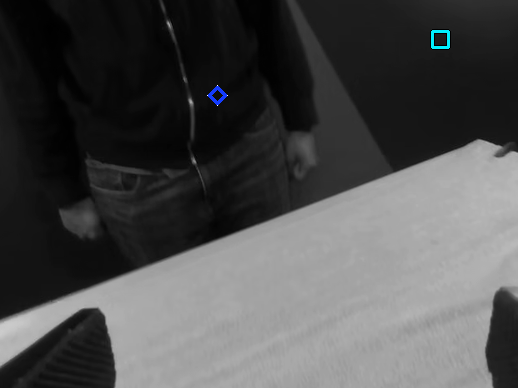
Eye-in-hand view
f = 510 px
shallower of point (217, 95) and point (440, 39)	Point (217, 95)
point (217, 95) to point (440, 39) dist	72.2 cm
